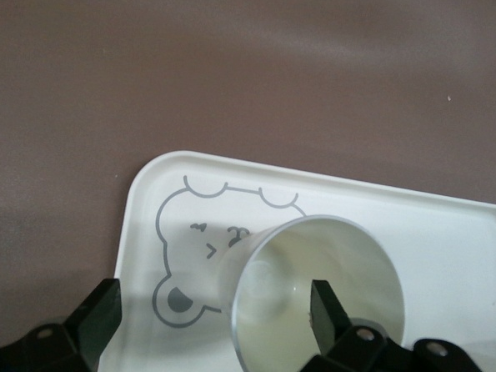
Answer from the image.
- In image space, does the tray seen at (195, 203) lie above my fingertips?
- Yes.
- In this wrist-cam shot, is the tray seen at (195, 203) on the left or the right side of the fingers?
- Left.
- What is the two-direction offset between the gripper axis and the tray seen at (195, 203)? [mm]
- Left by 15 millimeters / up by 41 millimeters.
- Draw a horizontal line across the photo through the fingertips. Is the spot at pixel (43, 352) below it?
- Yes.
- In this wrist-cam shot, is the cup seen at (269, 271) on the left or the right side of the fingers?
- Right.
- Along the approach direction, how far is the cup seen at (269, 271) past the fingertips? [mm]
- Approximately 43 millimeters.
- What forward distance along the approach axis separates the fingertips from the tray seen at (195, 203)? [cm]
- Approximately 4 centimeters.
